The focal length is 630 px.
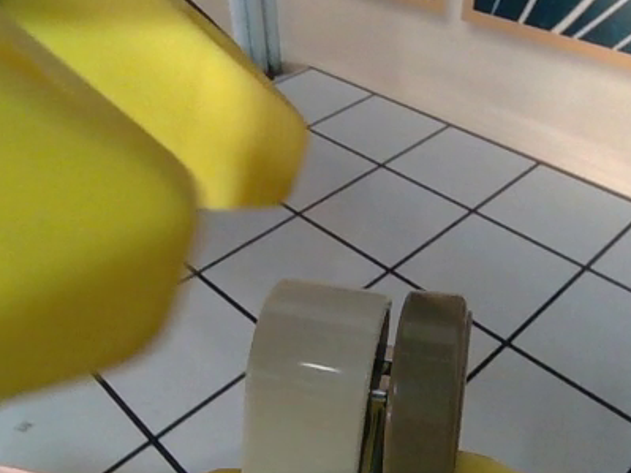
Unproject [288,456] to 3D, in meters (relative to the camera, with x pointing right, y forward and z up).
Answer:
(-0.003, 0.076, -0.027)

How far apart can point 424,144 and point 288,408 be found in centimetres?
53.3

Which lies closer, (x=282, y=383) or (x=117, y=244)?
(x=117, y=244)

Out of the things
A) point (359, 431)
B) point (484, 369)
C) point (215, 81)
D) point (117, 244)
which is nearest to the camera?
point (117, 244)

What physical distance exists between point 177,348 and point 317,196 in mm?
189

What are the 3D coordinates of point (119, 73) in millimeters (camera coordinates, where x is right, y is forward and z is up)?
(-31, 101, 26)

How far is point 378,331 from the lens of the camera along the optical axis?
7.7cm

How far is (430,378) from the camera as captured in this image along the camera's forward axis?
71mm

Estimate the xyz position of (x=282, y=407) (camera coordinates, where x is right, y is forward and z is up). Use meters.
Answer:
(-0.004, 0.076, -0.021)

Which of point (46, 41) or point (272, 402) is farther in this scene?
point (46, 41)

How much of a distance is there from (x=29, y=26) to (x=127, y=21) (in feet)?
0.058

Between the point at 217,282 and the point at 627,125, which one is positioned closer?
the point at 217,282

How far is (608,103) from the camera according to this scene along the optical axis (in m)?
0.490

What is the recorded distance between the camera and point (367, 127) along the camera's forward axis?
24.39 inches

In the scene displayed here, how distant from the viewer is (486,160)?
563 mm

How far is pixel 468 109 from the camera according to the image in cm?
59.2

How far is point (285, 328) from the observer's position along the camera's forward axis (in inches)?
3.11

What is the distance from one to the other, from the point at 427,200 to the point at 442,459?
460 mm

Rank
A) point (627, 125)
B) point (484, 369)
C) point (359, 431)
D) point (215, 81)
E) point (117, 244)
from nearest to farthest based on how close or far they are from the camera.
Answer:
point (117, 244)
point (359, 431)
point (215, 81)
point (484, 369)
point (627, 125)

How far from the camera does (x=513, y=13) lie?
51.8cm

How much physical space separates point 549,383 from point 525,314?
0.059 m

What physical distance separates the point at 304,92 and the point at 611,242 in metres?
0.358

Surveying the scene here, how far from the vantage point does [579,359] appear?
38.0 cm
